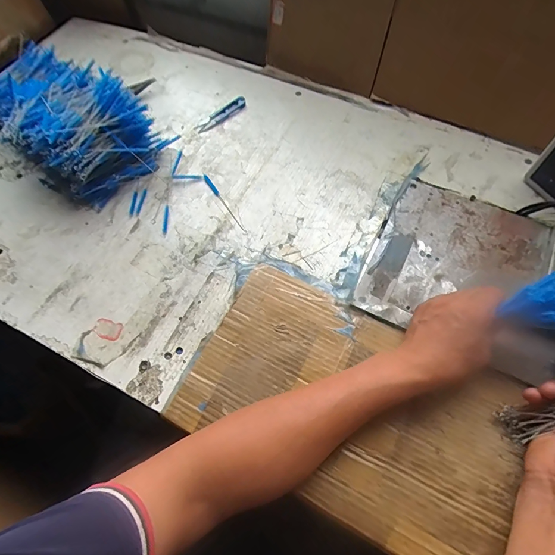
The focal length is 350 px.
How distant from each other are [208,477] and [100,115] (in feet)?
1.557

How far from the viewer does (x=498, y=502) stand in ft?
1.146

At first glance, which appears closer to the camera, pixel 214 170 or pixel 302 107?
pixel 214 170

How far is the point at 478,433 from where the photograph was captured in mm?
379

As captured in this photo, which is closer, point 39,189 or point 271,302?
point 271,302

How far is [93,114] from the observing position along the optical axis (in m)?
0.492

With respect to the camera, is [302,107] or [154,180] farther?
[302,107]

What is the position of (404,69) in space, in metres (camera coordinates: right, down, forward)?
(0.213, -0.350, 0.597)

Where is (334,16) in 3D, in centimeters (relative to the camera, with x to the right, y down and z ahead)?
(9.6, -44.0, 59.9)

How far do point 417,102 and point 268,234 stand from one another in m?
0.370

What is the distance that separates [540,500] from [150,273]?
479 mm

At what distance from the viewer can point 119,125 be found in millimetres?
504

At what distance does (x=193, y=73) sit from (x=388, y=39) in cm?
37.1

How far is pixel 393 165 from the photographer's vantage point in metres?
0.562

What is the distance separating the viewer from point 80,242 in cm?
50.6

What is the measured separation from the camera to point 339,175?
554 millimetres

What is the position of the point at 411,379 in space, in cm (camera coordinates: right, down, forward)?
(13.3, 10.1, 35.2)

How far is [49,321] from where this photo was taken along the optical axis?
456 millimetres

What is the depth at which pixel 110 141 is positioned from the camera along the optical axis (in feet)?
1.672

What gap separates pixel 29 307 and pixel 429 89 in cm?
69.5

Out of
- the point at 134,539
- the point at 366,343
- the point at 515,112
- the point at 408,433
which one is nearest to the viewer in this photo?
the point at 134,539

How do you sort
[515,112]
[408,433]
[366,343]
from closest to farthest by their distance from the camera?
1. [408,433]
2. [366,343]
3. [515,112]

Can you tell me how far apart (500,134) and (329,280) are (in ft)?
1.273
